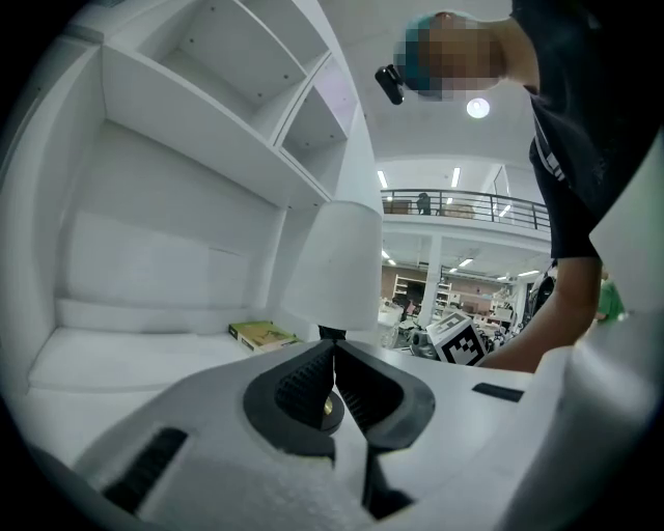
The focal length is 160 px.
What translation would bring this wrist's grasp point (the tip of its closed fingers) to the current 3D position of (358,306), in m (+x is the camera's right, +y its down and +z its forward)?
(0.025, 0.000, 0.084)

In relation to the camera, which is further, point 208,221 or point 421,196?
point 421,196

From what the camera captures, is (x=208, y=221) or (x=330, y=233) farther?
(x=208, y=221)

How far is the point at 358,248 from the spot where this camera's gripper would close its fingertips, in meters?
0.121

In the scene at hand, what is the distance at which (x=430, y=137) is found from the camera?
10.550 ft

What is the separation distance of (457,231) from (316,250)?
404.3 centimetres

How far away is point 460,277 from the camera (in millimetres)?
3441

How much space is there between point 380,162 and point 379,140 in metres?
0.693

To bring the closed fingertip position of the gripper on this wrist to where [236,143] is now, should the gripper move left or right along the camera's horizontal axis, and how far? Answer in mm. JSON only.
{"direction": "left", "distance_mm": 213}

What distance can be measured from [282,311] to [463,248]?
4.613 metres

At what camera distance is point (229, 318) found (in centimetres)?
46.9

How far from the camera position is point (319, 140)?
55.7cm

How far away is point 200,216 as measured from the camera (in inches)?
14.41

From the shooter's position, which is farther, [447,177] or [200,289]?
[447,177]

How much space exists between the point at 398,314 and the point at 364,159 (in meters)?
1.541

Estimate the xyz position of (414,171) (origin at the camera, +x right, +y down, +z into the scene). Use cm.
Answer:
(260.1, -296.5, 423.4)

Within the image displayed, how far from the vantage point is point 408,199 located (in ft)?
12.971

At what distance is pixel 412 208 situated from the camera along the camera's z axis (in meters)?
3.681

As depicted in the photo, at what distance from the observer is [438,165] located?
3.786m

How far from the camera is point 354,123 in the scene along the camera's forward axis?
590 mm

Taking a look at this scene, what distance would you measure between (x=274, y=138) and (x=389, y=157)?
530.1 cm

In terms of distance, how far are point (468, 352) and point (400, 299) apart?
4.369 metres

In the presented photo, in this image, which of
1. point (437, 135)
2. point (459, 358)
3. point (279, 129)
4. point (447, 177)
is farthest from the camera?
point (447, 177)

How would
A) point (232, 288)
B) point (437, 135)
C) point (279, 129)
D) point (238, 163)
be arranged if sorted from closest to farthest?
1. point (279, 129)
2. point (238, 163)
3. point (232, 288)
4. point (437, 135)

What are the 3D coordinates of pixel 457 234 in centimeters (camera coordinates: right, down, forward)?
(281.5, -67.5, 298.1)

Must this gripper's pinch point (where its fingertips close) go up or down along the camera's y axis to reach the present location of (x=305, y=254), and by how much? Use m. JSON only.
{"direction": "up", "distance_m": 0.068}

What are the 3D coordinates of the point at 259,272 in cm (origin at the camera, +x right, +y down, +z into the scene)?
(-28.4, 3.0, 57.9)
